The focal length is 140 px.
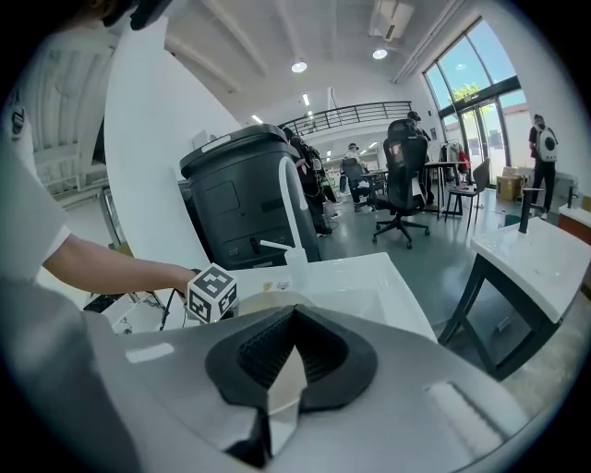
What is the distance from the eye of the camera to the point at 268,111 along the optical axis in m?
4.38

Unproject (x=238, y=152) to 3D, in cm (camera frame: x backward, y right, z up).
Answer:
(-48.9, -23.2, 34.4)

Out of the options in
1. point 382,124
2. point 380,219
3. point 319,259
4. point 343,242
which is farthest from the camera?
point 382,124

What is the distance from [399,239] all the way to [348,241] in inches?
23.30

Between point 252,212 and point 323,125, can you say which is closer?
point 252,212

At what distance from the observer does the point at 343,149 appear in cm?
509.1

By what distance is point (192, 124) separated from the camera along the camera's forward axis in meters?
1.38

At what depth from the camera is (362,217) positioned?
2.29m

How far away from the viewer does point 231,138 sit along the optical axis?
412mm

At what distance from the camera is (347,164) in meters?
2.73

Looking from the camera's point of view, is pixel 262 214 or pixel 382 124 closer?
pixel 262 214

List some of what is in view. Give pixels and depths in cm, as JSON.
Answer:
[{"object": "office chair", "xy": [406, 175], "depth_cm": 95.1}, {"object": "black bin", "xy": [243, 200], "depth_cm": 55.1}]

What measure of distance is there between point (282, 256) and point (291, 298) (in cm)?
28.8

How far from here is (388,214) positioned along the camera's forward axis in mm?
2054

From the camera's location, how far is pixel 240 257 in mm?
628

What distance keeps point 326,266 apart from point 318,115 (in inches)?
250.51

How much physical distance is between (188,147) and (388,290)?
7.750ft

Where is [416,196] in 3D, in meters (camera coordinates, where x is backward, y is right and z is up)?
(-1.008, 1.104, 0.380)
